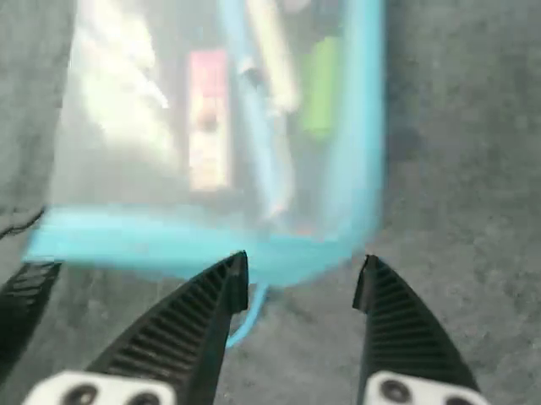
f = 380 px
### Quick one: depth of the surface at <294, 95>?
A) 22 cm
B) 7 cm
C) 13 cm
A

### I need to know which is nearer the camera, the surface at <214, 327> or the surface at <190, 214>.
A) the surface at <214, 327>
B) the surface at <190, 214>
A

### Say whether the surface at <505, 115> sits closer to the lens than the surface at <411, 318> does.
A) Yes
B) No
B

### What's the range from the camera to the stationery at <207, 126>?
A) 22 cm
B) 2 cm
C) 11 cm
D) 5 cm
A

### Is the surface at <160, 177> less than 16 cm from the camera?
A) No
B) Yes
A

